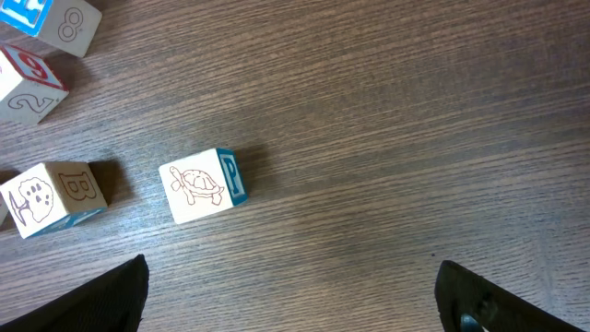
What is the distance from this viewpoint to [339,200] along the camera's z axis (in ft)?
0.544

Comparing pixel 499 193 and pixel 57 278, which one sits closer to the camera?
pixel 499 193

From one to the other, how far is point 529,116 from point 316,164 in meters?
0.115

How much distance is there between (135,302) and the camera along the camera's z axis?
0.287ft

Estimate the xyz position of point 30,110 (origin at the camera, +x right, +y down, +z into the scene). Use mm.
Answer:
(-151, -32, 171)

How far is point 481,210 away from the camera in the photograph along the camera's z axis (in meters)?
0.159

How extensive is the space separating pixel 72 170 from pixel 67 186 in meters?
0.012

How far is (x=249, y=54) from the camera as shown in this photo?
17.1 cm

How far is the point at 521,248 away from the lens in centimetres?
15.7

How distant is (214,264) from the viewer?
0.173 m

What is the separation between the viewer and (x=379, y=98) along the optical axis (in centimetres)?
16.4

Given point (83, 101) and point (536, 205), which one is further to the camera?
point (83, 101)

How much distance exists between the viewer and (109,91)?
0.586ft

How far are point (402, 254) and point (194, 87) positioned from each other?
5.94 inches

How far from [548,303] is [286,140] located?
164 mm

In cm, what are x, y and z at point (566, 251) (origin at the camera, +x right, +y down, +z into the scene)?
(14.3, 4.5, 15.5)
